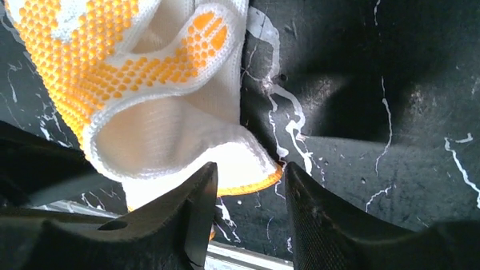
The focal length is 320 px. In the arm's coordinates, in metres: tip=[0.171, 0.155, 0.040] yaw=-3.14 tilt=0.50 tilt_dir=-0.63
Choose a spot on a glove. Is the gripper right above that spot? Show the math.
Glove: at (139, 70)
Spot straight below the gripper: (273, 135)
Offset right in the picture ≈ -0.044 m
Offset up in the picture ≈ 0.047 m
Picture right, in the arm's axes = (cos(yaw), sin(yaw)) = (cos(-3.14), sin(-3.14)) = (-1.000, -0.002)
Picture up, in the arm's axes = (-sin(yaw), cos(yaw)) = (0.002, -1.000)
Move = offset right × picture right + offset up × picture up = -0.044 × (-1.000, -0.002) + 0.047 × (0.002, -1.000) = (0.044, -0.047) m
Target = tip + move = (0.171, 0.155) + (0.044, -0.047) = (0.215, 0.108) m
Distance to move = √(0.044² + (-0.047)²) = 0.064 m
Lined up (within 0.02 m)? 0.064 ≥ 0.02, so no
